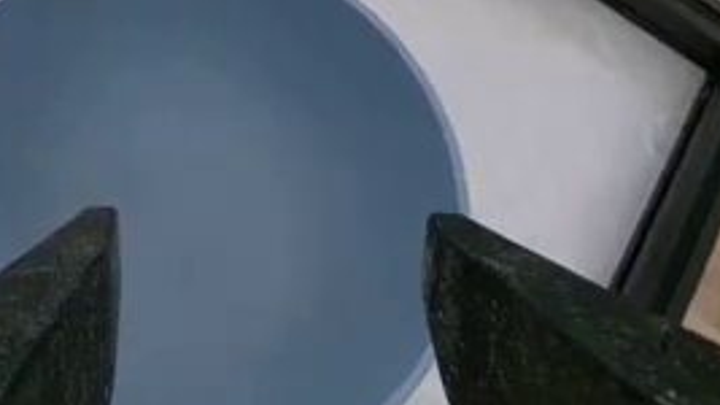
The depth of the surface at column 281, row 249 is 28.5 cm.
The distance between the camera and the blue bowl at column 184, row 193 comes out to 28.0 cm.
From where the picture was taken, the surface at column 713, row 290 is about 34.6 cm away.
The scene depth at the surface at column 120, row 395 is 25.8 cm.
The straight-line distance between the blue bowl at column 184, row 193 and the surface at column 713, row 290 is 19.4 cm.
